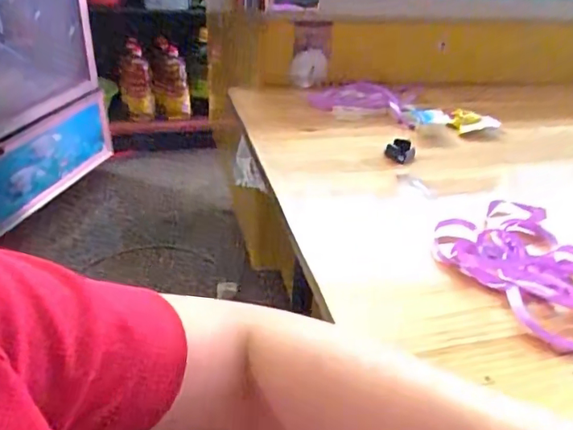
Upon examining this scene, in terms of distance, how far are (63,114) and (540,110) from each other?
1502mm

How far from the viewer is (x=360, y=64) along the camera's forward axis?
102.0 centimetres

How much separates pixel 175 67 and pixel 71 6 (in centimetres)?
73.6

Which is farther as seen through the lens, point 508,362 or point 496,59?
point 496,59

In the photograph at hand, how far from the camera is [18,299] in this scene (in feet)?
0.75

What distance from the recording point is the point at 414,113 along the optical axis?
2.561 ft

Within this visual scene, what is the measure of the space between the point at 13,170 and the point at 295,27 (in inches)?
45.26

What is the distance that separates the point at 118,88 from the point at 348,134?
2.00 m

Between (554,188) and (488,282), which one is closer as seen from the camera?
(488,282)

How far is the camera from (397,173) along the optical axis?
0.65m

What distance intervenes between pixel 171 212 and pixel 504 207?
1.67m

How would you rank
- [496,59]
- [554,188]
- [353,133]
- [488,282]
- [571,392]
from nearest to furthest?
[571,392], [488,282], [554,188], [353,133], [496,59]

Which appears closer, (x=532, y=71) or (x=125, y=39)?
(x=532, y=71)

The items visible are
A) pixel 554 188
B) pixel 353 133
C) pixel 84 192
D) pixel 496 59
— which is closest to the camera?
pixel 554 188

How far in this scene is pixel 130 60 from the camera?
94.62 inches

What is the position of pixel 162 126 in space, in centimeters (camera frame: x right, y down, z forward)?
(-50.7, -36.4, 217.8)

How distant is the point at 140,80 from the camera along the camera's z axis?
2394 mm

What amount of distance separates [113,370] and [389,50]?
874 mm

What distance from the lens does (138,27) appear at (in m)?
2.33

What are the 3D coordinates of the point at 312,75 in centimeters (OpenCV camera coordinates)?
(4.5, -24.0, 90.3)

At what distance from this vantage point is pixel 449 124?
751 millimetres

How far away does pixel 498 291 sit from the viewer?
45.0 cm

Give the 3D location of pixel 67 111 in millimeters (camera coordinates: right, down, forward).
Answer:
(-744, -352, 1823)
